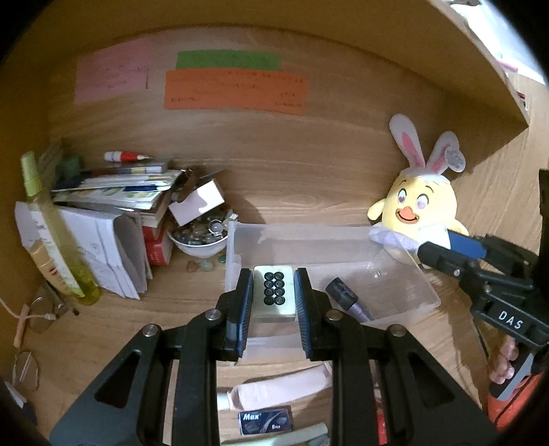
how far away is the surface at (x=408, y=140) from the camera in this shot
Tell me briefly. It's roughly 12.2 inches from the lens.
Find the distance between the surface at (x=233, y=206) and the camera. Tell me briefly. It's roughly 14.3 inches from the lens.
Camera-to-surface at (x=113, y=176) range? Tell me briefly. Approximately 8.3 inches.
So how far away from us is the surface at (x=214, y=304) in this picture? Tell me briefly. About 10.0 inches.
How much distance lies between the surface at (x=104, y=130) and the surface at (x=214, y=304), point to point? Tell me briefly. That's roughly 12.7 inches.
